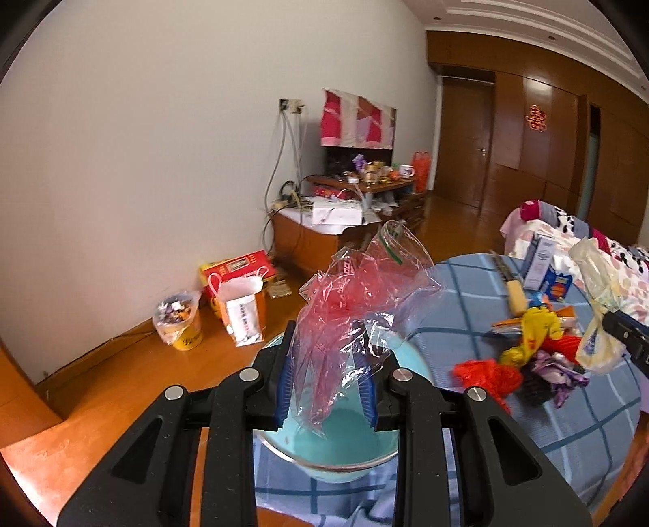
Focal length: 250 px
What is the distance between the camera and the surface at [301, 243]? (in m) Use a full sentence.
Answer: In camera coordinates, the surface at [301, 243] has a depth of 1.37 m.
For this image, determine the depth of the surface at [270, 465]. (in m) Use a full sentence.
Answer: In camera coordinates, the surface at [270, 465] has a depth of 0.33 m.
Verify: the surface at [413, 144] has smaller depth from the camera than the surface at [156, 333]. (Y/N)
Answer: N
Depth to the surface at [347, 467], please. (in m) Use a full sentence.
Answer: The distance from the camera to the surface at [347, 467] is 0.17 m.
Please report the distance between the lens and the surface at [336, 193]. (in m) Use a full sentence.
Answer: The surface at [336, 193] is at a depth of 1.48 m.
